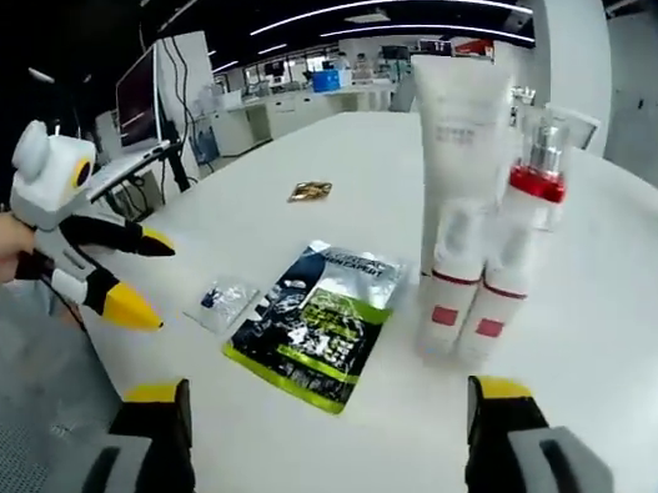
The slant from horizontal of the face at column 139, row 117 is 79°.
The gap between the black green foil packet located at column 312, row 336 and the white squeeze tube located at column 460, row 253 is 1.3 inches.
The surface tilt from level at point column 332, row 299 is 1°.
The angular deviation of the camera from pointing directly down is 53°.
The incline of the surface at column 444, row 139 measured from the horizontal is 83°.
